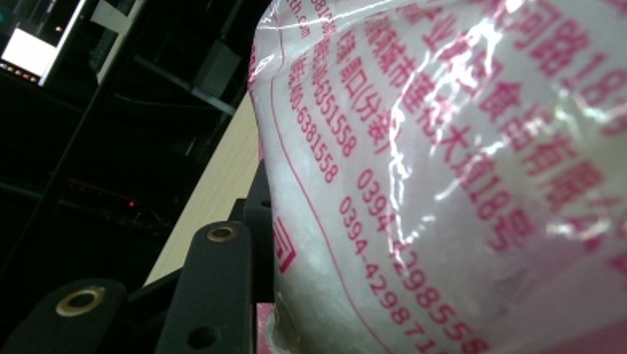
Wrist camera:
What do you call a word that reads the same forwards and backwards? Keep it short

A palindrome

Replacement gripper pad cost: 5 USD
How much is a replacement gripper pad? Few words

5 USD

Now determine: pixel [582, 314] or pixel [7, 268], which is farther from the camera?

My answer is pixel [7, 268].

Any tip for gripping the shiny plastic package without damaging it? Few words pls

Grip gently, avoid puncturing it

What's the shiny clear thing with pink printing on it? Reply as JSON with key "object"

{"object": "plastic bag"}

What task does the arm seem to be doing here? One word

Grasping

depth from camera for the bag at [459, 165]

It's 5.5 centimetres away.

